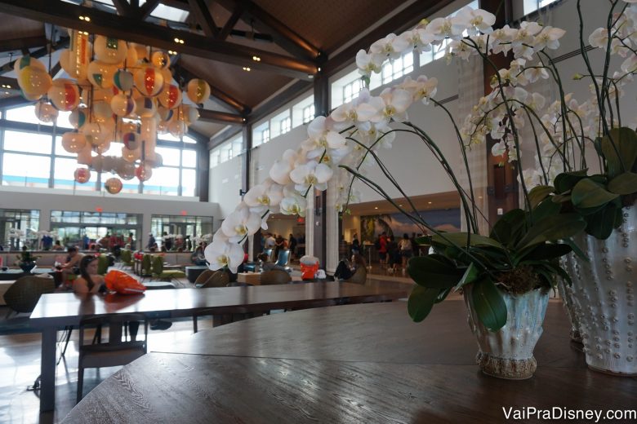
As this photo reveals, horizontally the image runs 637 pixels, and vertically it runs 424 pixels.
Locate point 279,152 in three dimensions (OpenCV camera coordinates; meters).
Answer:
(-1.35, -2.07, 14.03)

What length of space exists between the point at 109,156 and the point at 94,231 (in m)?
10.7

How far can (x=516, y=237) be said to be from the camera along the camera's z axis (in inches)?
31.1

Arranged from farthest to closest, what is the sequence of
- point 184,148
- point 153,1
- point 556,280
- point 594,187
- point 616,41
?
point 184,148
point 153,1
point 616,41
point 556,280
point 594,187

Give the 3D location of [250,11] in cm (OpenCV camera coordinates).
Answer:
(-180, -530, 1059)

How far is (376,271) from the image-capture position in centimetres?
1323

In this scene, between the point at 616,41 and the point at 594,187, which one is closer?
the point at 594,187

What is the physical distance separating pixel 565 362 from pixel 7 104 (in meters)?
20.7

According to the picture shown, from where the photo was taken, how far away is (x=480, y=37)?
3.16 feet

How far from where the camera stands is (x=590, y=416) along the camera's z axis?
625 millimetres

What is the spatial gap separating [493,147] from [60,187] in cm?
2074

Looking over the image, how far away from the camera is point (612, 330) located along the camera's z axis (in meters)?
0.76

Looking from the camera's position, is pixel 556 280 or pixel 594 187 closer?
pixel 594 187

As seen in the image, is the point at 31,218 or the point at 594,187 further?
the point at 31,218

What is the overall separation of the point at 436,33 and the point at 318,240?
10.8 meters

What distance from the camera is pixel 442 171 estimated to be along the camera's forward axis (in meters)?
8.20

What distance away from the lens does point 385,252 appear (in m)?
13.5

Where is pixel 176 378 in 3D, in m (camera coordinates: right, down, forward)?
(-0.29, 0.35, 0.84)

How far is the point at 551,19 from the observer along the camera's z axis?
21.0 feet

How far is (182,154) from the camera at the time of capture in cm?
2077

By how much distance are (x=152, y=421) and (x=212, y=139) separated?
68.7 feet

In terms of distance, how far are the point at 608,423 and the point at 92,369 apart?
4052 millimetres

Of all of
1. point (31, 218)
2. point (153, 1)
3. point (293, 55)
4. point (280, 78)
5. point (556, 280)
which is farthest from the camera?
point (31, 218)
